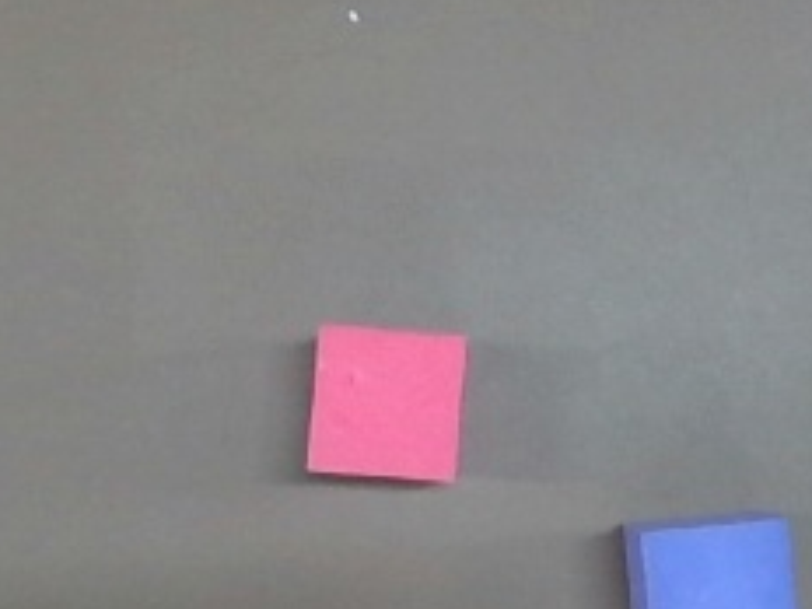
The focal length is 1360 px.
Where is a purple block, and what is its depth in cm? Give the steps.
Location: (712, 582)
Edge pixels: (633, 602), (793, 589)
Size in the image = √((793 - 633)² + (602 - 589)²) = 161 px
Physical size ≈ 6.4 cm
Distance = focal length × physical size / size in the image = 1360 × 6.4 / 161 = 54.1 cm
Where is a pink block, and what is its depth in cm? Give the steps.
Location: (386, 390)
Edge pixels: (381, 478), (392, 332)
Size in the image = √((392 - 381)² + (478 - 332)²) = 146 px
Physical size ≈ 5.9 cm
Distance = focal length × physical size / size in the image = 1360 × 5.9 / 146 = 55.0 cm
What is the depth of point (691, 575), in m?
0.54
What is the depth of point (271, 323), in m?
0.60
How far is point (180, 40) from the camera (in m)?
0.59
